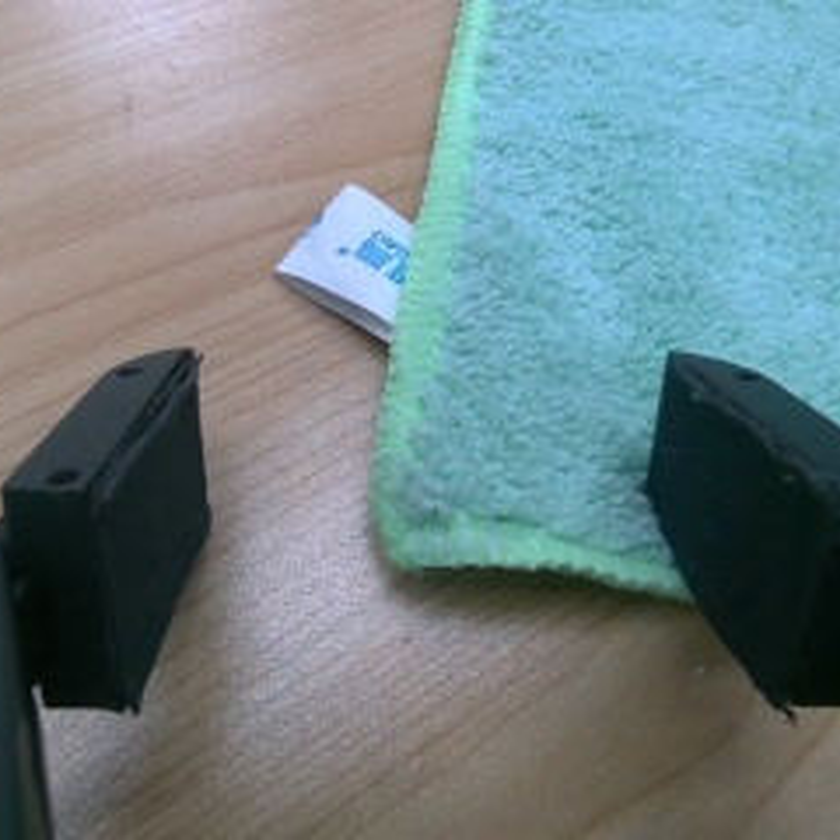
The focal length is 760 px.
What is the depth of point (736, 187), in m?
0.124
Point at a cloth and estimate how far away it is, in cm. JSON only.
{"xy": [463, 509], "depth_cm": 9.6}
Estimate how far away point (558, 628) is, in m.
0.099
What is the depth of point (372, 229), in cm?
11.9
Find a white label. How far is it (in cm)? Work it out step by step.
Position in the image: (348, 260)
Opposite edges: (329, 309), (391, 212)
Size in pixels = √((391 - 329)² + (309 - 212)²) = 115 px
Real size ≈ 1.8 cm
Depth = focal length × real size / size in pixels = 760 × 1.8 / 115 = 11.9 cm
